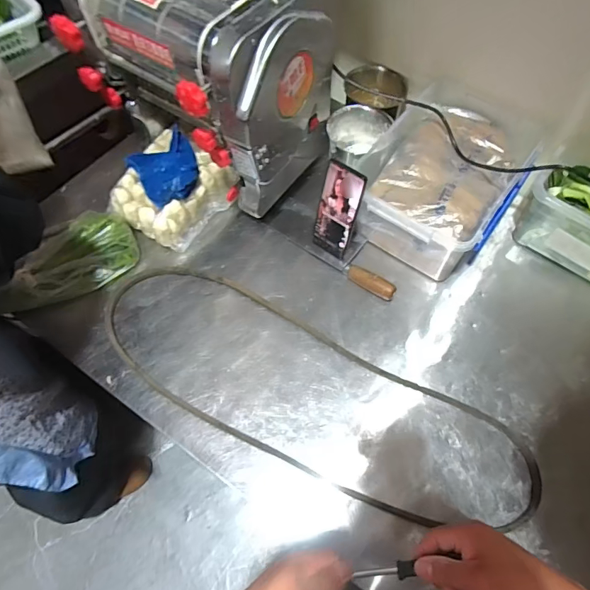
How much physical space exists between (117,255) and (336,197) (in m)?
0.393

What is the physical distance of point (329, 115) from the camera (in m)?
0.873

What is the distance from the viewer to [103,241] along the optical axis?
2.623 ft

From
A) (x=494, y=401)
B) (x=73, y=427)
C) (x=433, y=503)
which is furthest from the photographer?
(x=73, y=427)

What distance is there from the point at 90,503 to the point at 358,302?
35.73 inches

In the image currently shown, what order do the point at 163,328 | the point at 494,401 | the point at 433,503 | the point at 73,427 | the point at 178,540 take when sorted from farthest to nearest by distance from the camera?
1. the point at 178,540
2. the point at 73,427
3. the point at 163,328
4. the point at 494,401
5. the point at 433,503

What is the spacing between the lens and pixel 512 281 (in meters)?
0.791

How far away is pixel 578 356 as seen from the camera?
723mm

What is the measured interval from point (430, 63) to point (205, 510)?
1.304m

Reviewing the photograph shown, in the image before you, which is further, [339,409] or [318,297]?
[318,297]

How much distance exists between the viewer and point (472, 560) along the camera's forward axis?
384mm

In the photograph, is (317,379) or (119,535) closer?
(317,379)

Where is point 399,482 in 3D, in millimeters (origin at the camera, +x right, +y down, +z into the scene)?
(154, 276, 618)

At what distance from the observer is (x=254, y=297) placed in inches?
30.95

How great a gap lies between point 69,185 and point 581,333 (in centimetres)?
101.4

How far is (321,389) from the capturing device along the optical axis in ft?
2.324

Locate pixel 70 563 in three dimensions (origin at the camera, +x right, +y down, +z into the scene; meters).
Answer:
(-0.629, 0.760, 1.254)

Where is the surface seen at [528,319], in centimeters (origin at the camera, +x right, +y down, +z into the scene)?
(42.2, 4.4, 75.9)

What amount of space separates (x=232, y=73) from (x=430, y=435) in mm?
585

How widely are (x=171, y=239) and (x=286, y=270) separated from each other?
213 millimetres

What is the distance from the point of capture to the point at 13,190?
545 millimetres

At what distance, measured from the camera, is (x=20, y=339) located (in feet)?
2.770
